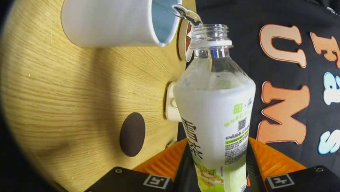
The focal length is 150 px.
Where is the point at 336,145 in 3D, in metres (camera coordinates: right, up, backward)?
(0.921, -0.423, -0.460)

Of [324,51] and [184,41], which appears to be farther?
[324,51]

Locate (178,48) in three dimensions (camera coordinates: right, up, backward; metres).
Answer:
(0.020, 0.157, -0.434)

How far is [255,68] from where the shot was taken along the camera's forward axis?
0.582 m

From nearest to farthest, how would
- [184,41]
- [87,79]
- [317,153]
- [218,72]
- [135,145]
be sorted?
[218,72] < [87,79] < [135,145] < [184,41] < [317,153]

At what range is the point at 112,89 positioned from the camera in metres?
0.224

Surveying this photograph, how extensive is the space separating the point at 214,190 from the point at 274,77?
63.1 cm

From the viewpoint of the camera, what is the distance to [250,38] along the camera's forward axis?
0.603 metres

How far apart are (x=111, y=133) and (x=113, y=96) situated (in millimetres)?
65

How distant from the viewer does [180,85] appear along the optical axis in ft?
0.318

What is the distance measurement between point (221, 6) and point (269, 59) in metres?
0.423

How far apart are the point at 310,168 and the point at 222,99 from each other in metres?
0.080

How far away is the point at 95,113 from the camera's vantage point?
19.8 centimetres

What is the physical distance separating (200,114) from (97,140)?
18.1 cm

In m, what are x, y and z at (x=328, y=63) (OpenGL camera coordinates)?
(0.876, 0.183, -0.501)

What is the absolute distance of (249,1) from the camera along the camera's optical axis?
61.7 cm

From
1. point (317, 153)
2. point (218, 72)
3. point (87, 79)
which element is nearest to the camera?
point (218, 72)

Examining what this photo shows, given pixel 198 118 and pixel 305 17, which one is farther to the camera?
pixel 305 17

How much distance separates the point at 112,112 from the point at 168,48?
0.237 meters

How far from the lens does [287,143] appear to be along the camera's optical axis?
52.5 centimetres

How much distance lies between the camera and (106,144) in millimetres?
217

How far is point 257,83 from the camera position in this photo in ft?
1.878

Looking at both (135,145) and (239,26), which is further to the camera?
(239,26)
